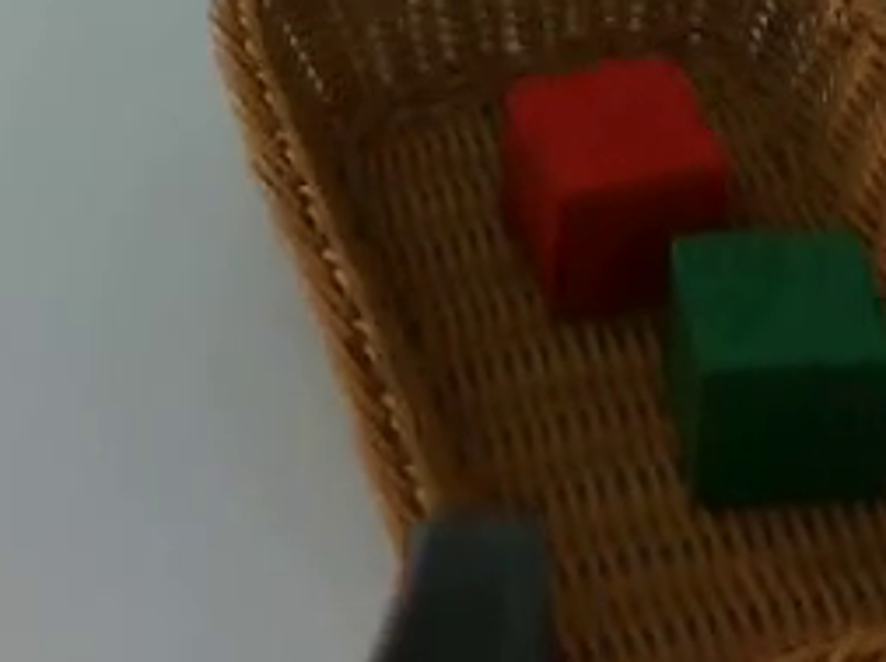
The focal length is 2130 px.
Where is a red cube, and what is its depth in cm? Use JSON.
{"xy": [621, 173], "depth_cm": 56.5}
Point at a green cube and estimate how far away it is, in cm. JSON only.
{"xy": [782, 366], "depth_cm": 51.1}
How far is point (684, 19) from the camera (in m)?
0.68
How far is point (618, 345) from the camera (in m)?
0.59
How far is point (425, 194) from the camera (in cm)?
63.7
